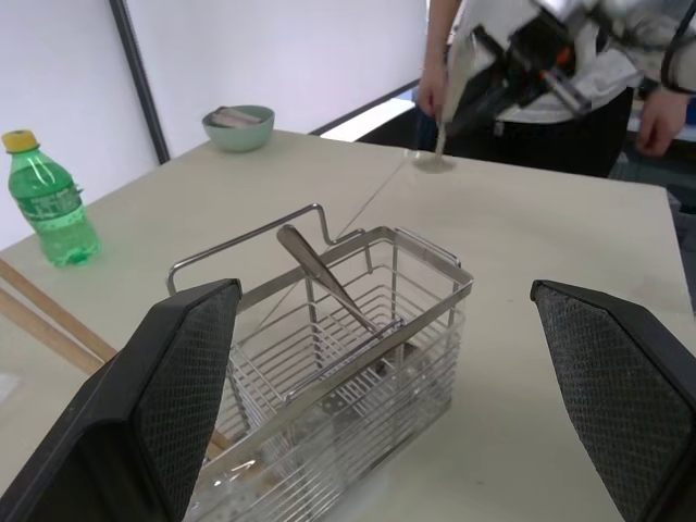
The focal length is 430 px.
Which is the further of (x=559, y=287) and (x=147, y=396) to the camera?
(x=559, y=287)

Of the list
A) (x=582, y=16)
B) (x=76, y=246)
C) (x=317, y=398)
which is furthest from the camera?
(x=76, y=246)

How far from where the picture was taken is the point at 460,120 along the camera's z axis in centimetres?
33.9

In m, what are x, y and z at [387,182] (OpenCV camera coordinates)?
(0.065, -0.128, 0.666)

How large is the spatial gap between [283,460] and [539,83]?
30.8cm

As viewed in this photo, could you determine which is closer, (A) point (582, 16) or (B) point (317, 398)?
(B) point (317, 398)

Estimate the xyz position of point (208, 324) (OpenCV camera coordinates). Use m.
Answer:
(-0.026, 0.011, 0.082)

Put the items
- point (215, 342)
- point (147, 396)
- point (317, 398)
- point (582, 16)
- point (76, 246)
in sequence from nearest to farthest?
point (147, 396) < point (215, 342) < point (317, 398) < point (582, 16) < point (76, 246)

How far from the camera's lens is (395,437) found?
0.29m

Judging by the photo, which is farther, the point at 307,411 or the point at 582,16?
the point at 582,16

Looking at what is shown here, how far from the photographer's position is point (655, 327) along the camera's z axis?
70 mm

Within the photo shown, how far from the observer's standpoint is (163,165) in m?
0.74

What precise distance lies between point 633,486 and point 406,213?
52.9cm

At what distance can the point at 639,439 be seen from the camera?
2.60 inches

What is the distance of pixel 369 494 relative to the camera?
28.8 centimetres

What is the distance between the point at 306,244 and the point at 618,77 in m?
0.79

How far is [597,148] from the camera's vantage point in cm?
84.3

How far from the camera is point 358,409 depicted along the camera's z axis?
0.813 ft

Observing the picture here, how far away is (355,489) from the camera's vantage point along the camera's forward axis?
0.29 meters

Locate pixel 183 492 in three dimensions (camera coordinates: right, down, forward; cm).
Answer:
(-2.6, 3.6, 6.9)

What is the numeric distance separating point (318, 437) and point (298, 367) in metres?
0.14

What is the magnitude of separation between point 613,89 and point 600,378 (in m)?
0.90
